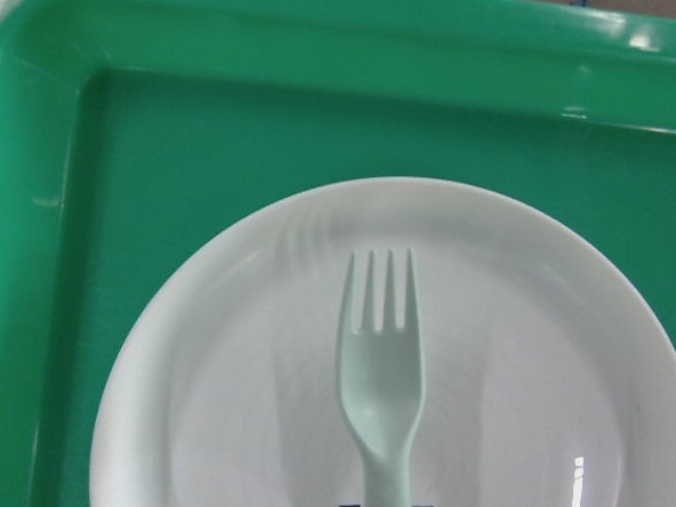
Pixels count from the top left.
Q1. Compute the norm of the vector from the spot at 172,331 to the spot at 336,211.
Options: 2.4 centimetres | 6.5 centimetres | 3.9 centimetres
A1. 6.5 centimetres

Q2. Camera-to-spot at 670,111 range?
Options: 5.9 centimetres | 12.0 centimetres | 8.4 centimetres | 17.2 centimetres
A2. 17.2 centimetres

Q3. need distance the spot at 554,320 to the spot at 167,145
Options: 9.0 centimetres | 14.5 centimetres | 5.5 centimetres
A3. 14.5 centimetres

